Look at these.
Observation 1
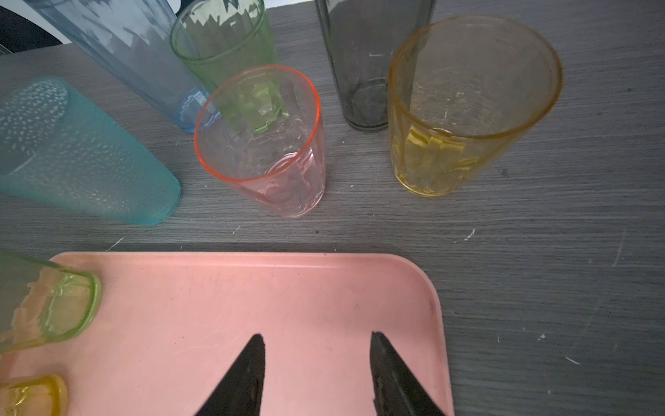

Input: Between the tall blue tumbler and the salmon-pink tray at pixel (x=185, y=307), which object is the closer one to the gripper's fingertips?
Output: The salmon-pink tray
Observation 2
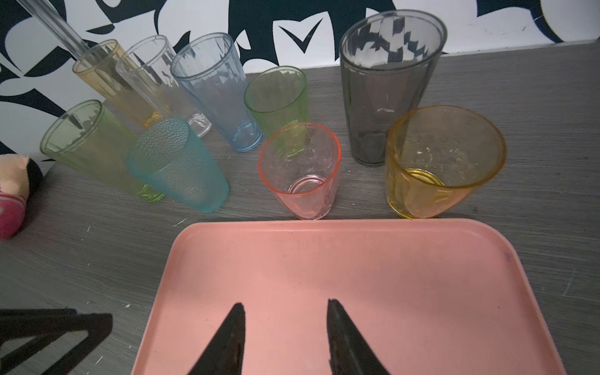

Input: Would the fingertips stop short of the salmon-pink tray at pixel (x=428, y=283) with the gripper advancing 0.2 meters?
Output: No
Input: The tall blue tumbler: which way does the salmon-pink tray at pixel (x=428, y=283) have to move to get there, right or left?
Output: Left
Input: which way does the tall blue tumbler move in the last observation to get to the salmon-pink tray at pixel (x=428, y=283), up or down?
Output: Down
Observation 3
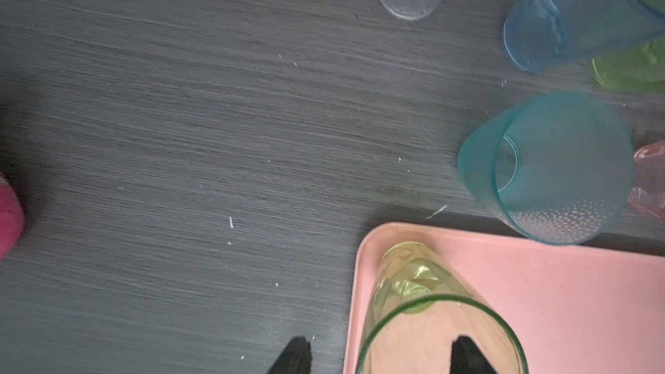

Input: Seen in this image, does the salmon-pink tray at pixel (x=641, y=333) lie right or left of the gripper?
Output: Right
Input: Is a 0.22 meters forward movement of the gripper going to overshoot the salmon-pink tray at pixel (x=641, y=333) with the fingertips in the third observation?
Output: Yes
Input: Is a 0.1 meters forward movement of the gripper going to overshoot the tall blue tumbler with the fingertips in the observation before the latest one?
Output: No
